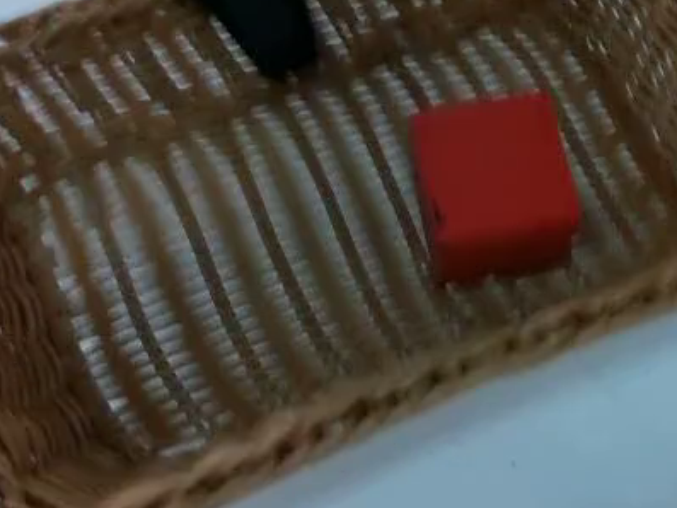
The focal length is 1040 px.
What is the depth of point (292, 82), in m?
0.549
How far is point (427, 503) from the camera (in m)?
0.471
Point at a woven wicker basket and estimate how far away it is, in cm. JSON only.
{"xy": [186, 300], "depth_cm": 50.2}
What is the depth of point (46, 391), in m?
0.442
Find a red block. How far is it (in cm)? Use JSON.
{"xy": [500, 193], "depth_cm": 45.3}
